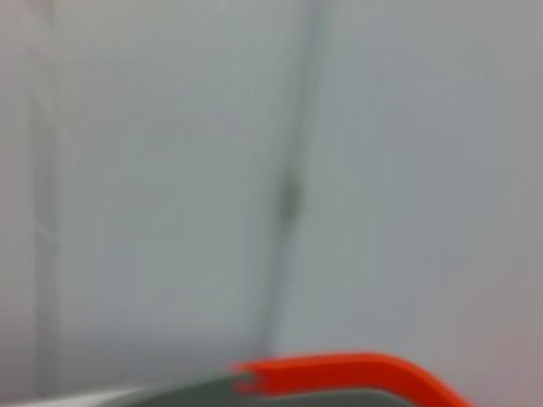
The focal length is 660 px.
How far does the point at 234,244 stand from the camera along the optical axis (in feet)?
2.42

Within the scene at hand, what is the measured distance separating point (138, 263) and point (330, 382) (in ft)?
1.12

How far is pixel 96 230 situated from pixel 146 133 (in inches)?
4.70

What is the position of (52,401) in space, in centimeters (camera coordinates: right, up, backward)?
(-20.6, -18.6, -61.9)

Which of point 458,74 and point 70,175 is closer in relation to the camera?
point 458,74

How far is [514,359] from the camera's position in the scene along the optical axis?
490 mm

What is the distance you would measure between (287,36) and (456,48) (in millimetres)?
201

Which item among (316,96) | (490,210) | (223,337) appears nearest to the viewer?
(490,210)

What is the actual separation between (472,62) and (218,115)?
272mm

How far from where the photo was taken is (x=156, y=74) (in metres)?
0.64

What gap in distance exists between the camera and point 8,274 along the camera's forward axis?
0.69 metres

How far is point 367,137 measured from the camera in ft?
1.93

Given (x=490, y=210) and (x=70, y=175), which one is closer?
(x=490, y=210)

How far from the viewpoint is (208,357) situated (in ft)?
2.57

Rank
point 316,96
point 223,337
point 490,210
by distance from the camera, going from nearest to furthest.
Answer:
point 490,210, point 316,96, point 223,337

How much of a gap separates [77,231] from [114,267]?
2.30 inches

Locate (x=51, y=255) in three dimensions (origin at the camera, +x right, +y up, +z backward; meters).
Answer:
(-0.233, -0.055, -0.694)

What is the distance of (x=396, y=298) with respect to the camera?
579 millimetres

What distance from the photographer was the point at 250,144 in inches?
27.41

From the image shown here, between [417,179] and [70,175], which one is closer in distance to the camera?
[417,179]

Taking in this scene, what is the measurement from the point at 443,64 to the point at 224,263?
34.2 cm

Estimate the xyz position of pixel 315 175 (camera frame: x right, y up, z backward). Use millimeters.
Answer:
(43, 27, -649)

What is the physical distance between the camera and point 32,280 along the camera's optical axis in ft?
2.30
